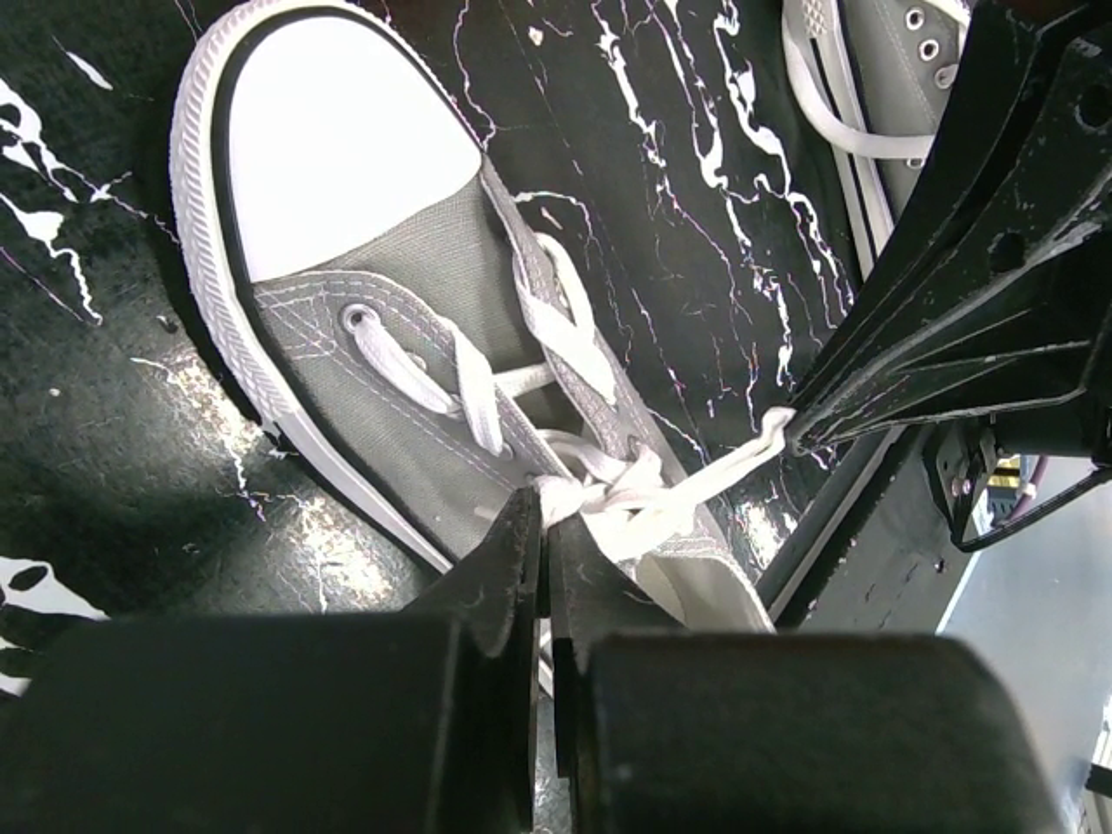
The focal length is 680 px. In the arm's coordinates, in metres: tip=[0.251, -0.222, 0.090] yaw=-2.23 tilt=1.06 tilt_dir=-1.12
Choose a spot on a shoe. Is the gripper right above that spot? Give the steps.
Shoe: pixel (400, 329)
Where the gripper would land: (441, 496)
Error right in the image ≈ -0.020 m
Error up in the image ≈ 0.042 m
Image right, in the arm's axes = (cos(yaw), sin(yaw)) = (cos(-2.23), sin(-2.23)) = (-0.612, -0.790)
Image up, in the arm's axes = (-sin(yaw), cos(yaw)) = (0.790, -0.612)
Move = error right × image right + error up × image up = -0.020 × (-0.612, -0.790) + 0.042 × (0.790, -0.612) = (0.045, -0.010) m
Goal = tip + move = (0.251, -0.222) + (0.045, -0.010) = (0.296, -0.232) m
Length of the move = √(0.045² + (-0.010)²) = 0.046 m
Lined up (within 0.02 m)? 0.046 ≥ 0.02, so no
